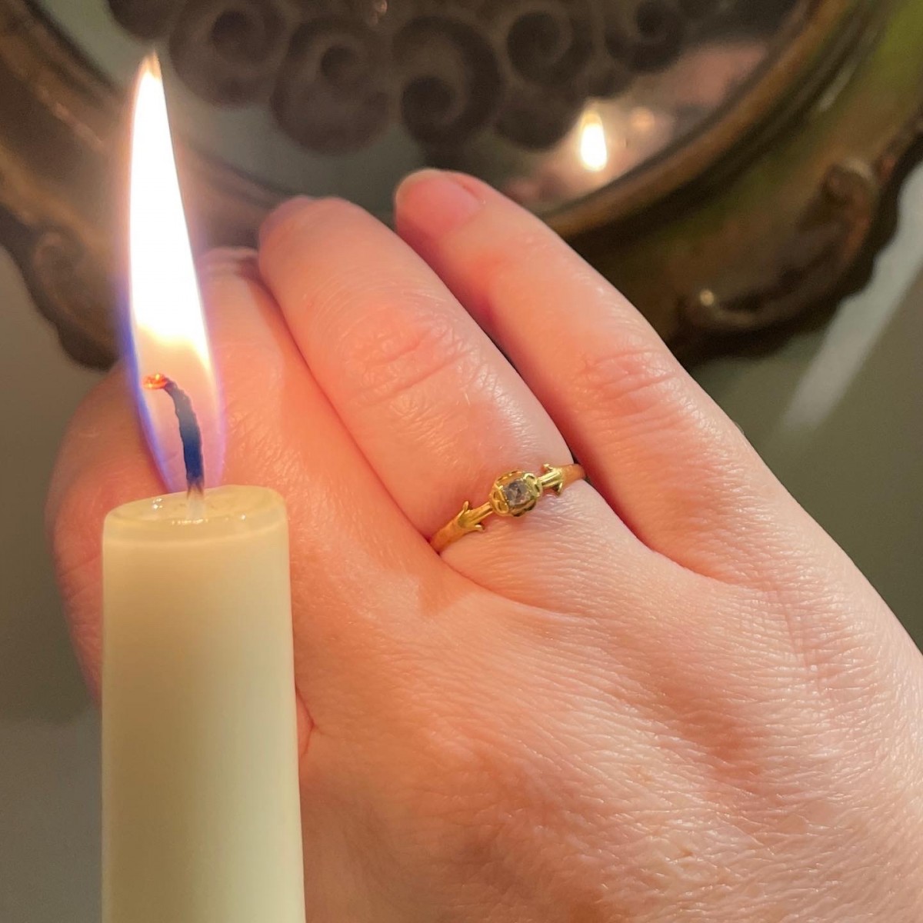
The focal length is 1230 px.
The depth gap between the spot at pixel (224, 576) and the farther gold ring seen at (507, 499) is 2.0 inches.
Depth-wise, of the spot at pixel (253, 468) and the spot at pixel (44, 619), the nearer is the spot at pixel (253, 468).
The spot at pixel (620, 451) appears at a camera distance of 6.8 inches.
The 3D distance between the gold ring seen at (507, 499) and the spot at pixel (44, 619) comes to 3.9 inches.
